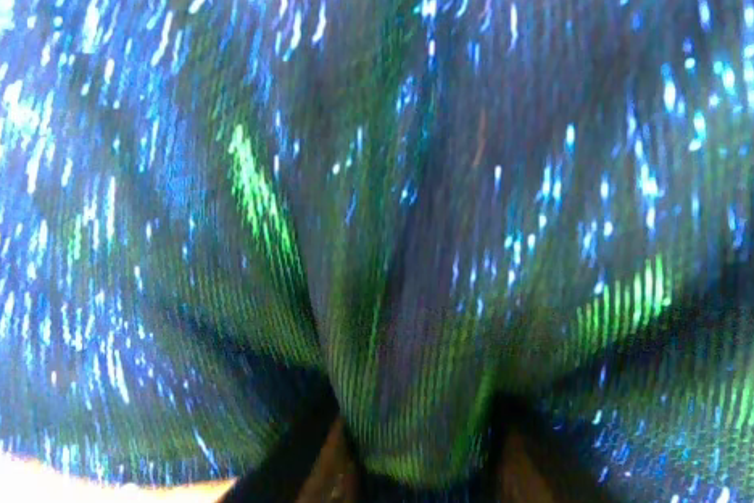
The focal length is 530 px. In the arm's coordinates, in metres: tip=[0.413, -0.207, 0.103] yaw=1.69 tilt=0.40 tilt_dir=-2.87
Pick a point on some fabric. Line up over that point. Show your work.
Fabric: pixel (435, 171)
Spot straight below the gripper: (420, 409)
Offset right in the picture ≈ 0.003 m
Offset up in the picture ≈ 0.042 m
Picture right, in the arm's axes = (cos(yaw), sin(yaw)) = (cos(1.69), sin(1.69)) = (-0.119, 0.993)
Picture up, in the arm's axes = (-sin(yaw), cos(yaw)) = (-0.993, -0.119)
Move = offset right * picture right + offset up * picture up = 0.003 * (-0.119, 0.993) + 0.042 * (-0.993, -0.119) = (-0.042, -0.002) m
New position = tip + move = (0.413, -0.207) + (-0.042, -0.002) = (0.371, -0.209) m
Length of the move = sqrt((-0.042)^2 + (-0.002)^2) = 0.042 m
Lined up already (within 0.02 m)? 0.042 >= 0.02, so no
